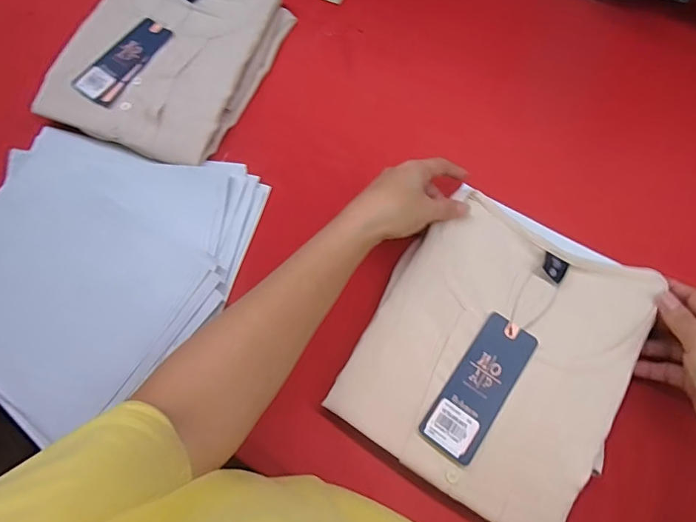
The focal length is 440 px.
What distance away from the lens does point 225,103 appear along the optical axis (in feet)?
1.64

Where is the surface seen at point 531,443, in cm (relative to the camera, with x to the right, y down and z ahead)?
(14.8, 14.6, 36.2)

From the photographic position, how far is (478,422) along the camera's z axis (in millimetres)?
365

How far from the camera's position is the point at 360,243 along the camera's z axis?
0.36m

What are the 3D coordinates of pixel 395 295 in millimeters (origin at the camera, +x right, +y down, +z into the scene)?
(44, 31, 409)

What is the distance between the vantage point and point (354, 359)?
15.87 inches

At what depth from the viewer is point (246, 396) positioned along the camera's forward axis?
0.33 m

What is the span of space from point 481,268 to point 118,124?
0.41m

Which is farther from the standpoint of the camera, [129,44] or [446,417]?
[129,44]

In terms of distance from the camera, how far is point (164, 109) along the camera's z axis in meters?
0.49

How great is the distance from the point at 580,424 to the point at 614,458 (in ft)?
0.22

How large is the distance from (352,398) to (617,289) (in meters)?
0.25

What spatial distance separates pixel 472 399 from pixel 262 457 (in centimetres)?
18.3

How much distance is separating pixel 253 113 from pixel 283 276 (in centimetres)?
24.7

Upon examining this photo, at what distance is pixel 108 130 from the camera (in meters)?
0.48

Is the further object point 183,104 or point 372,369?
point 183,104

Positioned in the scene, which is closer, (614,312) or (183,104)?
(614,312)

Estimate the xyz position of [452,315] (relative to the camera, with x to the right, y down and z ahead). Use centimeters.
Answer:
(9.3, 4.7, 39.4)

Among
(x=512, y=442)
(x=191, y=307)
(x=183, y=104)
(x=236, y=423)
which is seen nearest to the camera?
(x=236, y=423)

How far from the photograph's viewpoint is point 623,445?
1.276 ft

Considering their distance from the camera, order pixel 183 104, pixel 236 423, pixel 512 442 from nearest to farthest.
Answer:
1. pixel 236 423
2. pixel 512 442
3. pixel 183 104

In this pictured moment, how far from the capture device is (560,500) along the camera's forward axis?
1.159ft

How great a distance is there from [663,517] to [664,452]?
5.1 centimetres
